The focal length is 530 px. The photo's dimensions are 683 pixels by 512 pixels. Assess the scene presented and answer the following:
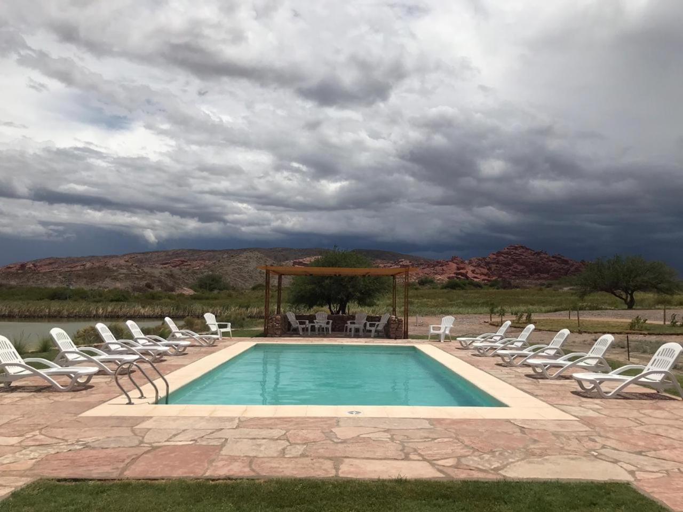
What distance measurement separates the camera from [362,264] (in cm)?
2361

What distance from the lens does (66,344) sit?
323 inches

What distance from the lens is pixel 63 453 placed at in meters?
4.26

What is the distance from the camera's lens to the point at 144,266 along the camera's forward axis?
6719 cm

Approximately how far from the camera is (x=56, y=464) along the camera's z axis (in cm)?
397

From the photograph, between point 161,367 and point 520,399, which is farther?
point 161,367

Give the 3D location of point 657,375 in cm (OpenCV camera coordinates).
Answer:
(408, 155, 689)

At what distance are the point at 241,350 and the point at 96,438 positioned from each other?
7877mm

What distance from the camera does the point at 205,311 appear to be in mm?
25547

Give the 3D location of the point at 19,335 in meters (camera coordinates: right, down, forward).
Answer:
(-11.11, 2.73, 18.38)

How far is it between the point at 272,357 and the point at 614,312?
81.3 feet

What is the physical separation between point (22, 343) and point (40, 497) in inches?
406

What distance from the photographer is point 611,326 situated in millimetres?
19797

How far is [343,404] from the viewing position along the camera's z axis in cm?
767

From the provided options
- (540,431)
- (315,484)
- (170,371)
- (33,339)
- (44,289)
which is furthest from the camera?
(44,289)

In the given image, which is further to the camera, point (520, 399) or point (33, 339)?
point (33, 339)

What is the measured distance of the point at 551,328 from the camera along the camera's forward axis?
19.7 meters

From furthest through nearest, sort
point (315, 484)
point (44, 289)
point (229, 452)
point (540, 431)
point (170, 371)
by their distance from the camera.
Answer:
point (44, 289) → point (170, 371) → point (540, 431) → point (229, 452) → point (315, 484)

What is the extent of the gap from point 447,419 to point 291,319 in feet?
39.1

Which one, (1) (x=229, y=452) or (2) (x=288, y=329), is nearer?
(1) (x=229, y=452)

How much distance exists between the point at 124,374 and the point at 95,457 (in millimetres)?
4457

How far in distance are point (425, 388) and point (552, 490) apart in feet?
18.7

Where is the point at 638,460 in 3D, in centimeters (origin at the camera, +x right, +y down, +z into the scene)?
(240, 165, 430)
